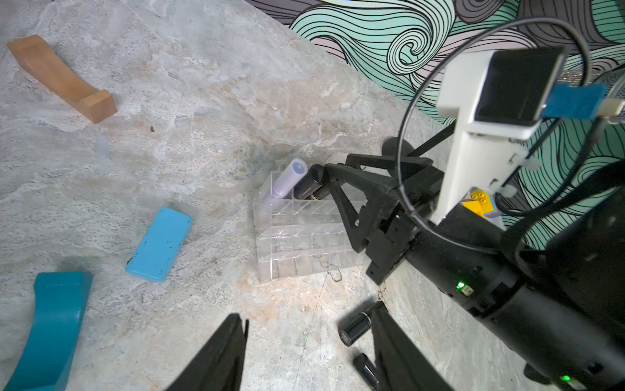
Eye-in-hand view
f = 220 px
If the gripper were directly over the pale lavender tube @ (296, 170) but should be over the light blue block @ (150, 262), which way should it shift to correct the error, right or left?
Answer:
left
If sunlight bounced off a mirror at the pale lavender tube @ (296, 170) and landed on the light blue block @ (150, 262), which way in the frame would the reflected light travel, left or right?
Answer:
left
